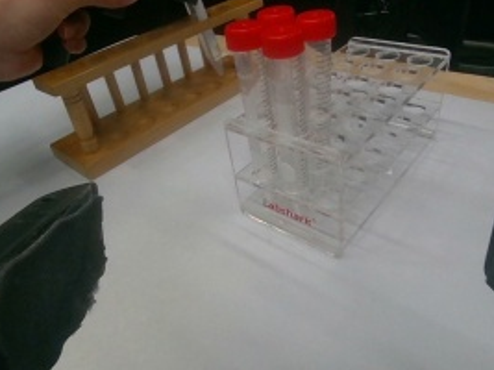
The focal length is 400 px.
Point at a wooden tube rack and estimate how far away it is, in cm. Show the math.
Pixel: (108, 137)
Opposite edges: (140, 36), (179, 126)
Size in the image = √((179 - 140)² + (126 - 36)²) = 98 px
Real size ≈ 8.8 cm
Distance = focal length · real size / size in the image = 400 · 8.8 / 98 = 35.9 cm
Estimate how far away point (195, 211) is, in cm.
29.2
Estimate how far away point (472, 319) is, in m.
0.200
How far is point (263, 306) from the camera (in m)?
0.221
